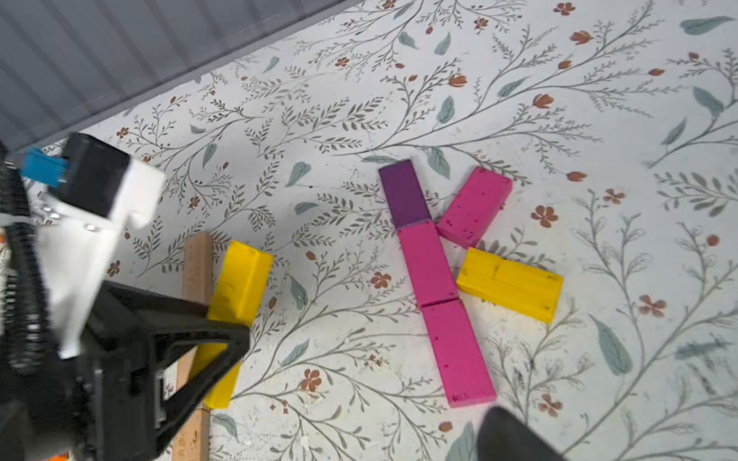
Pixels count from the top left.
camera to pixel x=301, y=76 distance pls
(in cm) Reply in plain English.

The estimated depth of pixel x=301, y=76 from the camera is 52.2cm.

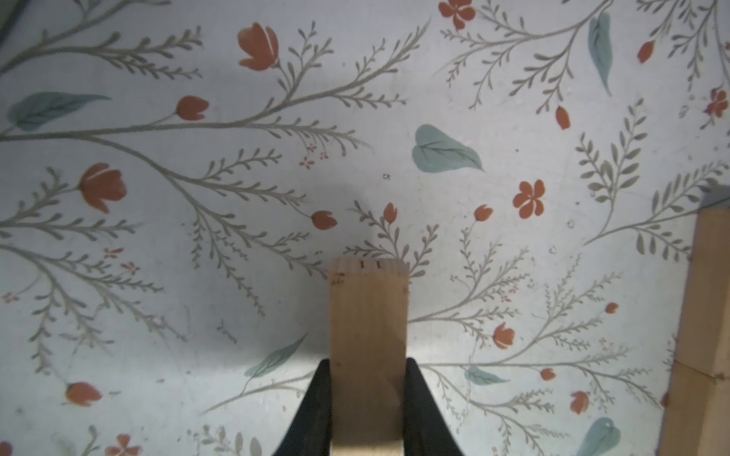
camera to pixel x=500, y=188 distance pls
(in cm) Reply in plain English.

The estimated depth of pixel x=500, y=188 from the camera is 11.1cm.

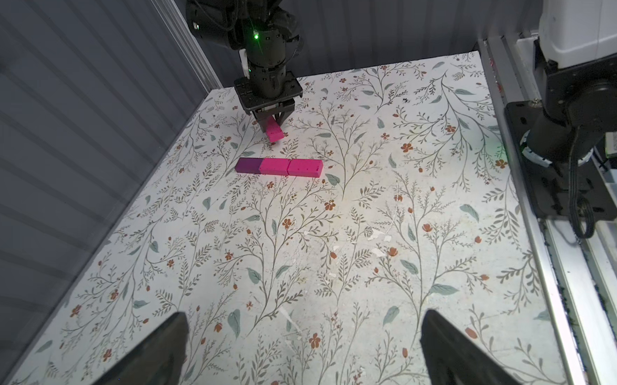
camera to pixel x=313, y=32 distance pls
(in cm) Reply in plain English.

The estimated depth of pixel x=313, y=32 from the camera is 57.6cm.

